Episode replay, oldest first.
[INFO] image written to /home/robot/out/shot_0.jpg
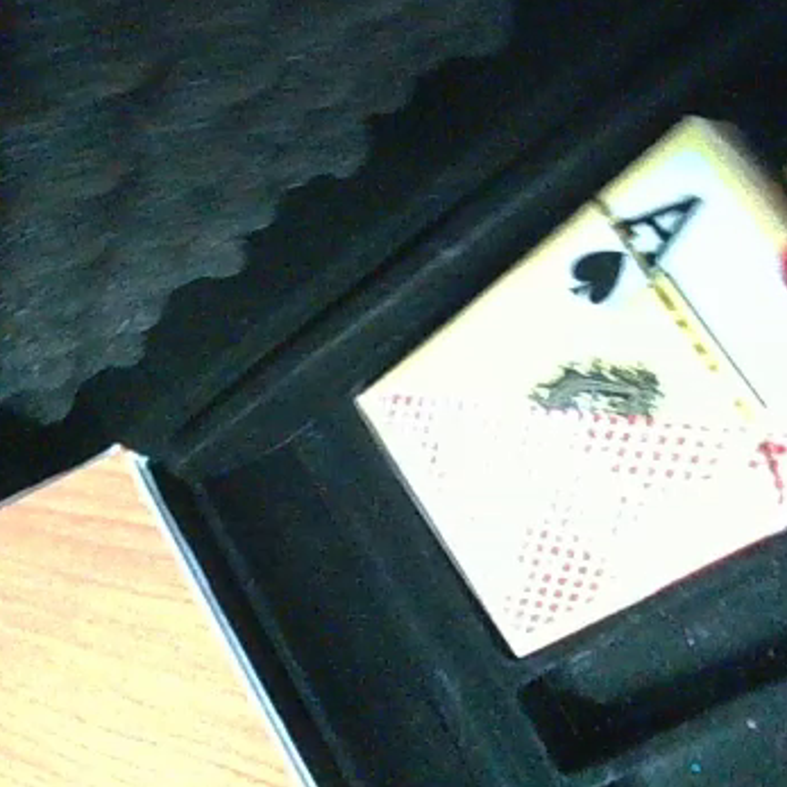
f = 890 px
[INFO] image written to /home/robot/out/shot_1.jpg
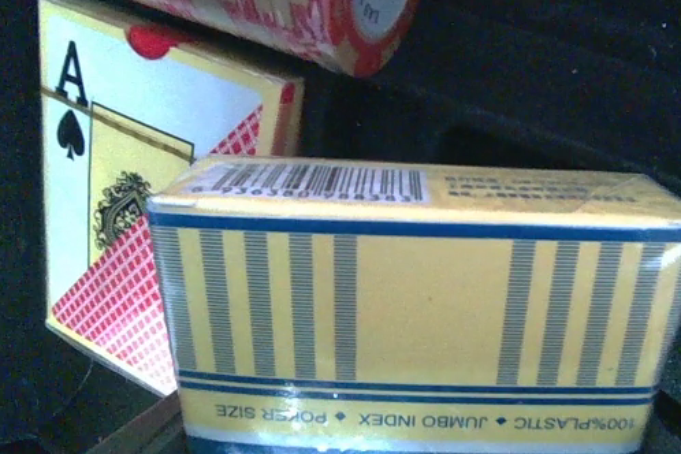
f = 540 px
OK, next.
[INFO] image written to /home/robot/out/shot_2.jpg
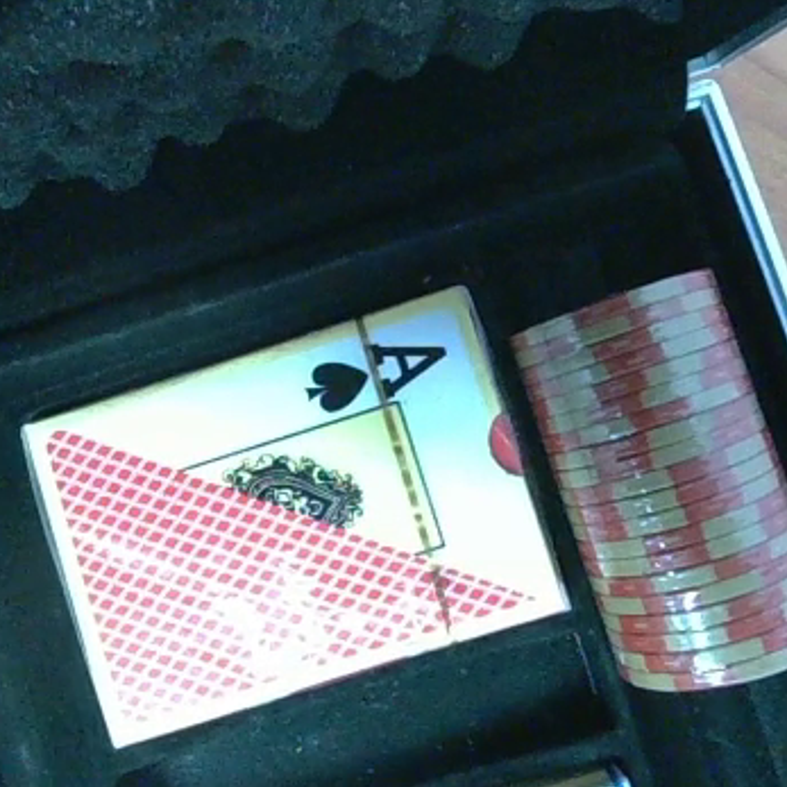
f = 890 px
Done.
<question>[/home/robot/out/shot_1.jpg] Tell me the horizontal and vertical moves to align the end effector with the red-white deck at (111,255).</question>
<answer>Aiming the tool tip at the red-white deck at (111,255) without moving forward requires 7 cm left and 1 cm up.</answer>
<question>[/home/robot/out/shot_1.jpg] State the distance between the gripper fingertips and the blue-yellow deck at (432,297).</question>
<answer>Straight-line range from the fingertips to the blue-yellow deck at (432,297): 4 cm.</answer>
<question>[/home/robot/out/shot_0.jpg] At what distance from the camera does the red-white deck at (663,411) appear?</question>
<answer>Looking through the camera, the red-white deck at (663,411) is about 16 cm away.</answer>
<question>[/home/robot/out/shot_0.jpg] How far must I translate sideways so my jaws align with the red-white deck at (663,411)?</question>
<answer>Taken left-right from the claw, the red-white deck at (663,411) is located 5 cm right.</answer>
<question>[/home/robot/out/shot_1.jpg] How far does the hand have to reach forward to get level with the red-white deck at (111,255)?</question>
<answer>Along the gripper's pointing direction, the red-white deck at (111,255) lies ahead of the fingertips by 4 cm.</answer>
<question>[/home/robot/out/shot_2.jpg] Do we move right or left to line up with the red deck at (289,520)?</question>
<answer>Measured against the claw, the red deck at (289,520) lies left.</answer>
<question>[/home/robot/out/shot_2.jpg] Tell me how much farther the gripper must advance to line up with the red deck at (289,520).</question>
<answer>Measured along the approach axis, the fingertips are short of the red deck at (289,520) by 7 cm.</answer>
